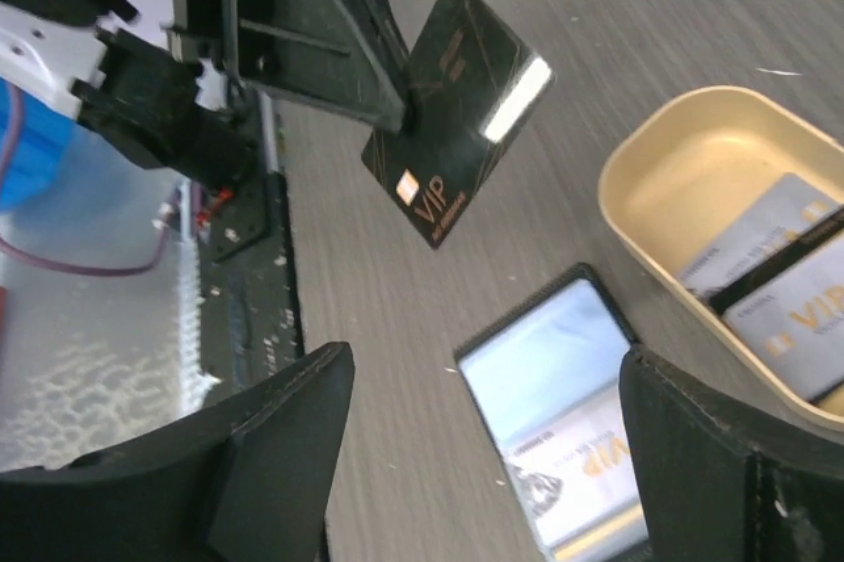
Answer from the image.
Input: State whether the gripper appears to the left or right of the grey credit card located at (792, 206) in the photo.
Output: left
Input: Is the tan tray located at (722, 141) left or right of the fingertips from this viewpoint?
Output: right
